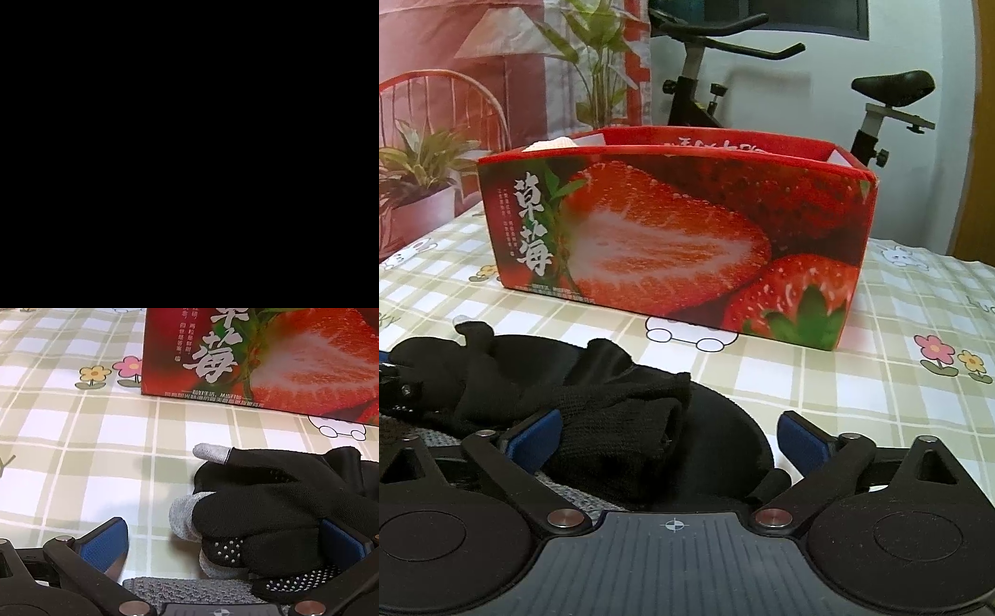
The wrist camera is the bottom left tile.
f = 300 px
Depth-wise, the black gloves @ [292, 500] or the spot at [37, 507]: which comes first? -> black gloves @ [292, 500]
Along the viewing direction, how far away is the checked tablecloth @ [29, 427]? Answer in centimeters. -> 20.9
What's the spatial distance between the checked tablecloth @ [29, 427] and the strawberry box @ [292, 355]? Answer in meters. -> 0.217
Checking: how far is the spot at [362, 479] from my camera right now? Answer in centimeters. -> 19.3
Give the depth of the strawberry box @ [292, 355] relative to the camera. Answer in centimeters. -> 22.0
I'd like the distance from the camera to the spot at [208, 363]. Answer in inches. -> 9.0
